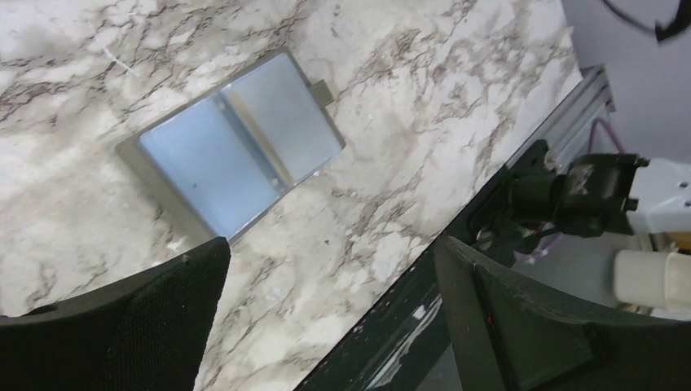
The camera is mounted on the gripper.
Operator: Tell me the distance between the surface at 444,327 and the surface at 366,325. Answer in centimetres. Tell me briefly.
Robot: Estimated: 11.9 centimetres.
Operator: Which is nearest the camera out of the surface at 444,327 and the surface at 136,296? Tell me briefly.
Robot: Closer: the surface at 136,296
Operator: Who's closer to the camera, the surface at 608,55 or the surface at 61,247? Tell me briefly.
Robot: Going with the surface at 61,247.
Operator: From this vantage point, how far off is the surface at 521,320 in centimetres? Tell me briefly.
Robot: Around 7.7 centimetres.
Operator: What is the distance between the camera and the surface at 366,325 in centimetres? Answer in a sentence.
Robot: It's about 37.0 centimetres away.
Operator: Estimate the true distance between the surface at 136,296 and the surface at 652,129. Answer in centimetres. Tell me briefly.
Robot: roughly 77.5 centimetres
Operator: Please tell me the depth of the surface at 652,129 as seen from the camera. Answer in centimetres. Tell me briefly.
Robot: Estimated at 59.3 centimetres.
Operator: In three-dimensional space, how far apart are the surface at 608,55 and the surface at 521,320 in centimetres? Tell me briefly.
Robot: Straight line: 68.4 centimetres.
